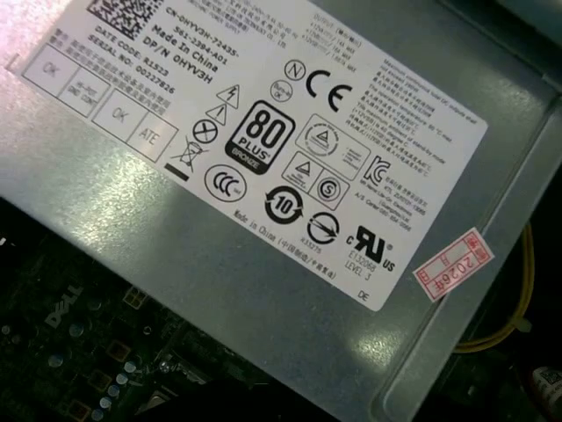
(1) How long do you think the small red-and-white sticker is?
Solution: Roughly 0.015 metres.
